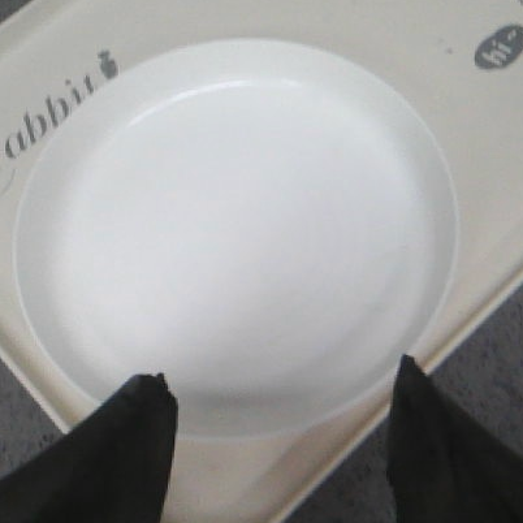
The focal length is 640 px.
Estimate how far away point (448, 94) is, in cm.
30.0
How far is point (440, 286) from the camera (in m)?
0.254
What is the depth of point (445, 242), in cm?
26.2
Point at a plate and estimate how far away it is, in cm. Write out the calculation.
Position in the image: (236, 225)
Edge pixels: (15, 253), (456, 224)
Size in pixels = sqrt((456 - 15)**2 + (253 - 224)**2) = 442 px
True size ~ 18.3 cm
Depth = focal length * true size / size in pixels = 640 * 18.3 / 442 = 26.5 cm
